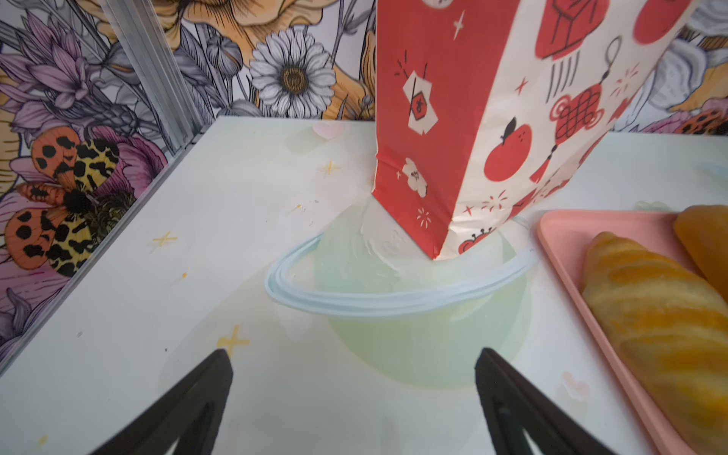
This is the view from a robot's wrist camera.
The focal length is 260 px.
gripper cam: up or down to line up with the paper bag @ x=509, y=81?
Up.
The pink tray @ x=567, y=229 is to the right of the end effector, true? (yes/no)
Yes.
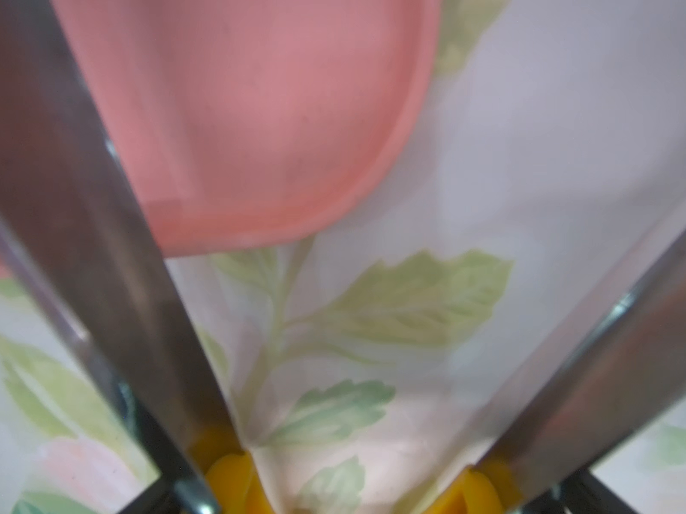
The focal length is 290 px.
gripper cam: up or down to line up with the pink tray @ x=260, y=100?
Up.
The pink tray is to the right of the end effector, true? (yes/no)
No.
